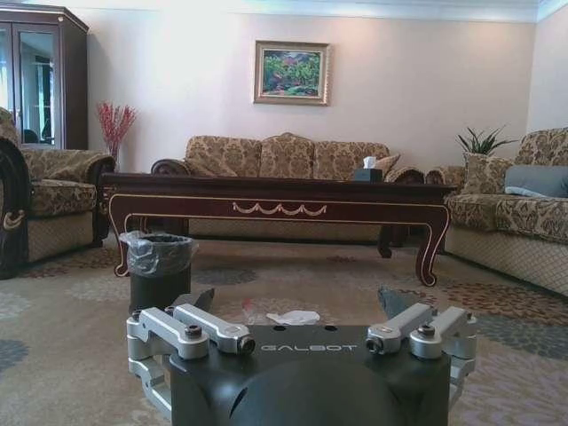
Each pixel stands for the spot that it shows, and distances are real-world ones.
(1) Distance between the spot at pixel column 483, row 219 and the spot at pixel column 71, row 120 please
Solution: 12.1 feet
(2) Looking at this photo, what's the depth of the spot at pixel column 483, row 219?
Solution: 6.5 feet
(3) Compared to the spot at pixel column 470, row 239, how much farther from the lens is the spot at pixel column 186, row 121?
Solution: 5.0 feet
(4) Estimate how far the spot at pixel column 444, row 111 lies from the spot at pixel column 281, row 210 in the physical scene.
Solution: 9.5 feet
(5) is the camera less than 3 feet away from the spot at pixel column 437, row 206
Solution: no
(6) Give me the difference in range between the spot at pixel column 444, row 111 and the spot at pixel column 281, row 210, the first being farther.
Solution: 6.6 feet
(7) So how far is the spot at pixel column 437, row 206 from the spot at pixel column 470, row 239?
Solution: 2.3 feet
